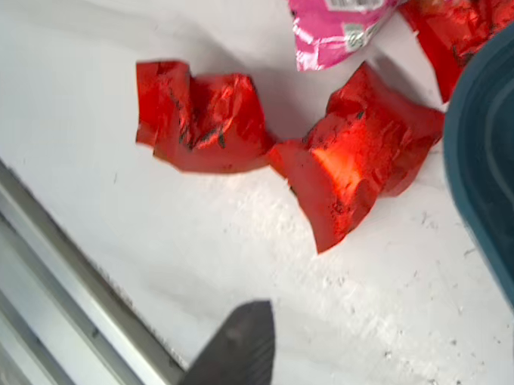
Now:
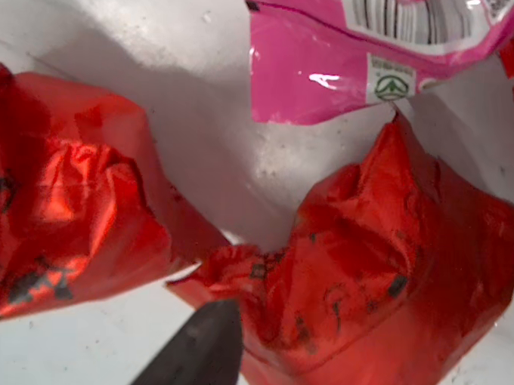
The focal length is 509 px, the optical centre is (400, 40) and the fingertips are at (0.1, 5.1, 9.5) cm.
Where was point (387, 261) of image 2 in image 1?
[356, 108]
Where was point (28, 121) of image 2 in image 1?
[201, 86]
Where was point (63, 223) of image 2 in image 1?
[217, 122]
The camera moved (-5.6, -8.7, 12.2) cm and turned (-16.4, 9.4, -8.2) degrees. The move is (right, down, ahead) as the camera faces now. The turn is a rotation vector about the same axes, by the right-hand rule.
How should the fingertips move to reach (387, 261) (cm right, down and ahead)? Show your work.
Same point in image 1: (356, 108)
Lens distortion: small
With the camera's turn undone = (356, 108) rotated by (16.4, -9.4, 8.2) degrees = (270, -52)
Disparity in y = -52 − 261 = -313 px
Pixels from centre = -52 − 40 = -92 px
Depth = (focal length × move down − pixels from centre × move ahead) / disparity = (509 × (-8.7) − (-92) × 12.2) / (-313) = (-4428.3 − (-1122.4)) / (-313) = -3305.9 / (-313) = 10.6 cm
Right of the camera ≈ -0.3 cm
Down from the camera ≈ 4.3 cm
Offset = (right, down, depth) − fingertips = (-0.3, 4.3, 10.6) − (0.1, 5.1, 9.5) = (-0.4, -0.8, 1.1) cm
Between the fingers? maybe
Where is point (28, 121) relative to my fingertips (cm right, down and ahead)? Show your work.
Same point in image 1: (201, 86)
Lens distortion: small
With the camera's turn undone = (201, 86) rotated by (16.4, -9.4, 8.2) degrees = (96, -102)
Disparity in y = -102 − 121 = -223 px
Pixels from centre = -102 − 40 = -142 px
Depth = (focal length × move down − pixels from centre × move ahead) / disparity = (509 × (-8.7) − (-142) × 12.2) / (-223) = (-4428.3 − (-1732.4)) / (-223) = -2695.9 / (-223) = 12.1 cm
Right of the camera = (x − centre x) × depth / focal length = (28 − 400) × 12.1 / 509 = -8.8 cm
Down from the camera = (y − centre y) × depth / focal length = (121 − 40) × 12.1 / 509 = 1.9 cm
Offset = (right, down, depth) − fingertips = (-8.8, 1.9, 12.1) − (0.1, 5.1, 9.5) = (-8.9, -3.2, 2.6) cm
Between the fingers? no
